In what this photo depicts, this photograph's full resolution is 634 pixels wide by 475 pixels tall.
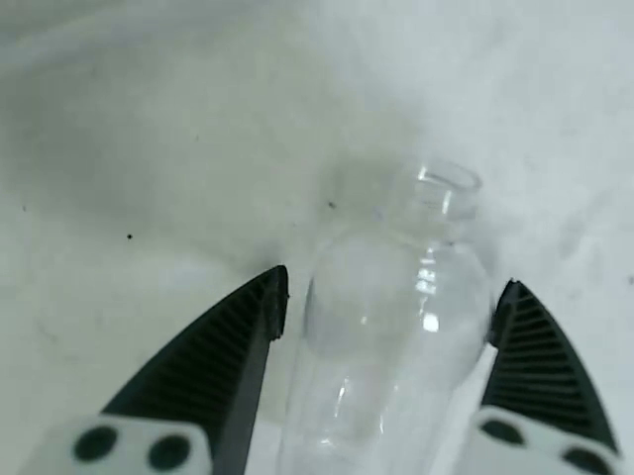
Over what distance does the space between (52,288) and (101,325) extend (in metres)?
0.02

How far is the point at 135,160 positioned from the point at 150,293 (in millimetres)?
42

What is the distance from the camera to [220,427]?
0.08 m

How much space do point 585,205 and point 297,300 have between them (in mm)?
87

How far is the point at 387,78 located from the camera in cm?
11.3

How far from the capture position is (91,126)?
11.9cm

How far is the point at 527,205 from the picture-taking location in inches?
4.92

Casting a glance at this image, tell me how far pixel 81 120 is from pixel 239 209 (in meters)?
0.05

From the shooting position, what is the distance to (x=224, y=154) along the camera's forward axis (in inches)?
4.76

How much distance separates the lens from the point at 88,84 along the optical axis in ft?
0.38

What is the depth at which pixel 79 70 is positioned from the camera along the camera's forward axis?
0.373 feet

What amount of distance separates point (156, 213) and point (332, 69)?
0.06m

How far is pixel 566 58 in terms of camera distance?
11.1 cm

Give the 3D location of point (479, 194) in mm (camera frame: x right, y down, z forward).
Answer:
(43, -12, 124)

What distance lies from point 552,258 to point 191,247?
10.6 cm

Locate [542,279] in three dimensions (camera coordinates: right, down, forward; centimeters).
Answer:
(6.5, 1.2, 13.4)

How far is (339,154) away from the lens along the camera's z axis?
0.12 meters

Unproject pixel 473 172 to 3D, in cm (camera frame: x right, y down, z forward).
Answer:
(4.0, -1.8, 12.2)
